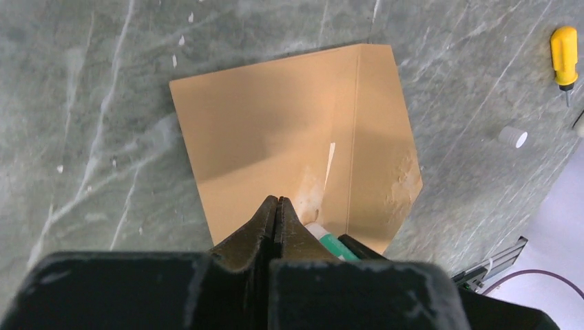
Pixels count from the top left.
1. Which of the two, the small white cap located at (513, 137) or the envelope located at (275, 130), is further from the camera? Return JSON.
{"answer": "small white cap"}
2. Determine whether point (235, 192) is positioned farther from the camera than point (466, 170). Return JSON.
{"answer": false}
3. How far are the envelope located at (275, 130) and the small white cap located at (513, 137) from each other? (Unit: centimeters) Return JSON.
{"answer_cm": 30.0}
4. Which has more distance from the camera: point (499, 124) or point (133, 131)? Return JSON.
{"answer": "point (499, 124)"}
